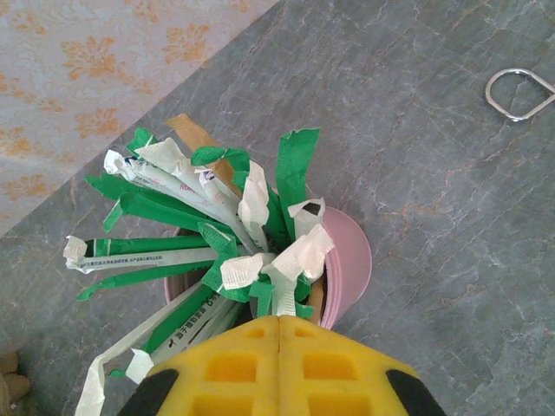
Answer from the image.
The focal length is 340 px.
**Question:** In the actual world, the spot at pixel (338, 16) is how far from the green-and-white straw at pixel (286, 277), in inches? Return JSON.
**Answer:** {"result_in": 12.5}

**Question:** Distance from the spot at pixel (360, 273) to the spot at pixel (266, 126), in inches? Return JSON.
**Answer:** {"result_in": 7.2}

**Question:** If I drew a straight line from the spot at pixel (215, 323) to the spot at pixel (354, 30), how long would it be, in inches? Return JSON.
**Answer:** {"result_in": 11.7}

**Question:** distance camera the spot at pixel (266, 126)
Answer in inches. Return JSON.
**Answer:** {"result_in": 14.1}

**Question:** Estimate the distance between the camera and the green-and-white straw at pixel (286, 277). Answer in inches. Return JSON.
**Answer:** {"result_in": 4.3}

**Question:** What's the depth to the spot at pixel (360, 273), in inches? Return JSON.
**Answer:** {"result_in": 10.7}

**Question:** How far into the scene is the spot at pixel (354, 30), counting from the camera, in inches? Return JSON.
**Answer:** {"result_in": 13.1}

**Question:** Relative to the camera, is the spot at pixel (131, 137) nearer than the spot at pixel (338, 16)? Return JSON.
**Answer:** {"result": false}

